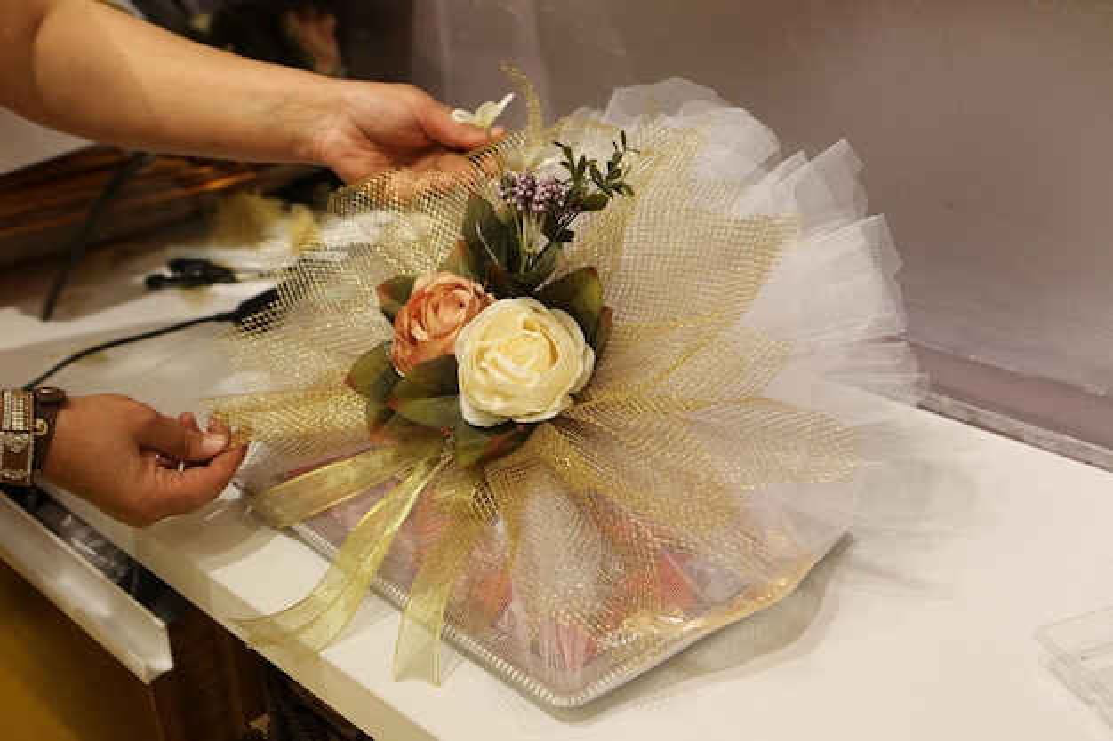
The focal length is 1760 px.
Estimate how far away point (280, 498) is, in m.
1.29
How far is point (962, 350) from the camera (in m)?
1.44
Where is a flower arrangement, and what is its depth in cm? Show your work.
Pixel: (495, 311)
Edge pixels: (388, 439), (623, 134)
Size in the image = sqrt((623 - 388)^2 + (439 - 134)^2) = 385 px
Real size: about 25.2 cm
Depth = focal length * real size / size in the image = 1760 * 25.2 / 385 = 115.2 cm
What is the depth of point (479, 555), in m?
1.16
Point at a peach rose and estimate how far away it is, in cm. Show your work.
Pixel: (434, 318)
Edge pixels: (395, 368), (468, 281)
Size in the image = sqrt((468 - 395)^2 + (368 - 281)^2) = 114 px
Real size: about 7.5 cm
Depth = focal length * real size / size in the image = 1760 * 7.5 / 114 = 115.8 cm
